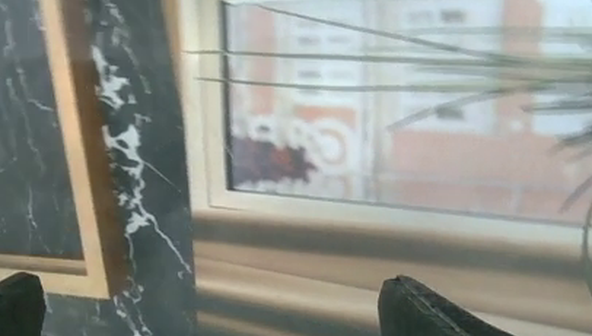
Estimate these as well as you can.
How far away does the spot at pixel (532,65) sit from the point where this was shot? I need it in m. Close to 0.28 m.
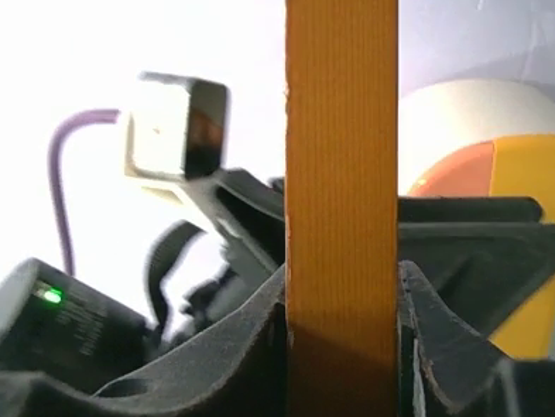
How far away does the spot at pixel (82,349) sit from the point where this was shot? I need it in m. Close to 0.24 m.
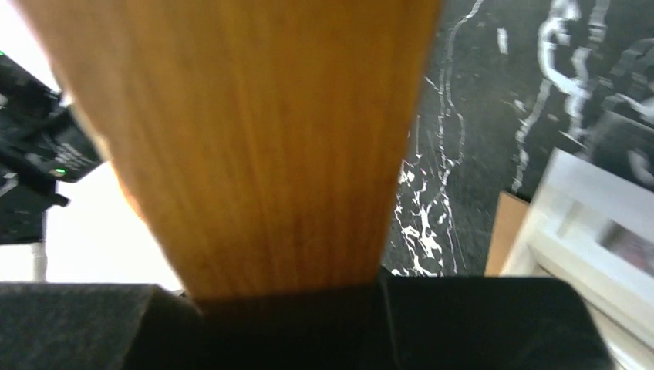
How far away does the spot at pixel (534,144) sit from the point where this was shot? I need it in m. Close to 0.14 m.
